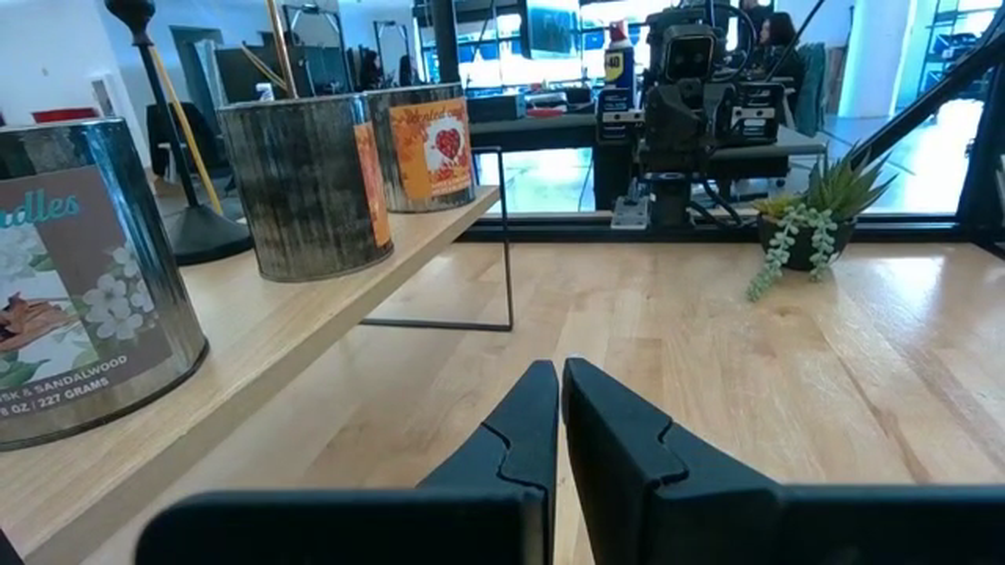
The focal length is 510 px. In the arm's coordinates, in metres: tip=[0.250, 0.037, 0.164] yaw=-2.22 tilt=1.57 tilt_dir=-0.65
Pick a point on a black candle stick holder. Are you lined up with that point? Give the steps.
Black candle stick holder: pixel (211, 237)
Spot straight below the gripper: below the image
Error right in the image ~ -0.201 m
Error up in the image ~ 0.215 m
Image right, in the arm's axes = (cos(yaw), sin(yaw)) = (cos(-2.22), sin(-2.22)) = (-0.605, -0.797)
Image up, in the arm's axes = (-sin(yaw), cos(yaw)) = (0.797, -0.605)
Move = error right * image right + error up * image up = -0.201 * (-0.605, -0.797) + 0.215 * (0.797, -0.605) = (0.293, 0.030) m
Target = tip + move = (0.250, 0.037) + (0.293, 0.030) = (0.543, 0.067) m
Distance to move = sqrt(0.293**2 + 0.030**2) = 0.295 m
Lined up (within 0.02 m)? 0.295 >= 0.02, so no
